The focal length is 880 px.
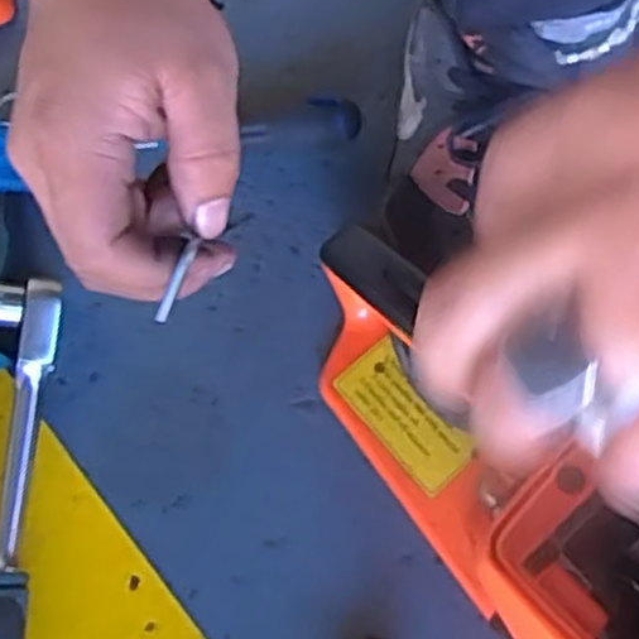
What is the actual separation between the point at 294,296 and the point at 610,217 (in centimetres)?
32.4

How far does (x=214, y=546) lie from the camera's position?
1.497 feet

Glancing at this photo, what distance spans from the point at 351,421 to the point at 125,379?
4.88 inches

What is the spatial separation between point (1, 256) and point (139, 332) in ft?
0.273

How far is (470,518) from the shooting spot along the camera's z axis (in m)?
0.410

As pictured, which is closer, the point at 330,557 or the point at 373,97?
the point at 330,557

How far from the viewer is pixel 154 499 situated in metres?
0.465

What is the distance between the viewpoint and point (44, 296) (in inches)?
18.39

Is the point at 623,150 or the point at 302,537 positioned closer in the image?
the point at 623,150

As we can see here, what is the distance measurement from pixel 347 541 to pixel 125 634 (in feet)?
0.368

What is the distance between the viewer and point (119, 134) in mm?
289

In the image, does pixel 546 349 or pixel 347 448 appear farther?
pixel 347 448

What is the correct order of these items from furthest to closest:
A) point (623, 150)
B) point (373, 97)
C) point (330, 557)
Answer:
point (373, 97), point (330, 557), point (623, 150)

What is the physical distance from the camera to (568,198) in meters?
0.178

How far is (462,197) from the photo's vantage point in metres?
0.400

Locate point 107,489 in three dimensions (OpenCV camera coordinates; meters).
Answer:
(-0.104, 0.082, 0.469)

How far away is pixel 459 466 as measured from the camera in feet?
1.381

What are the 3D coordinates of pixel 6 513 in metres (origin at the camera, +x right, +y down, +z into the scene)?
(-0.145, 0.089, 0.449)

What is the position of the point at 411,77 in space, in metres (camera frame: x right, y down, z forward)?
(0.046, -0.122, 0.432)

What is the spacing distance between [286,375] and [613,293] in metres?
0.311

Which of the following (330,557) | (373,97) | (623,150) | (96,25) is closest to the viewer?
(623,150)

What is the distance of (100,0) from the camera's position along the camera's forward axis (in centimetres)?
29.0

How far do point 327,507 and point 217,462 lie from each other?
0.197 ft
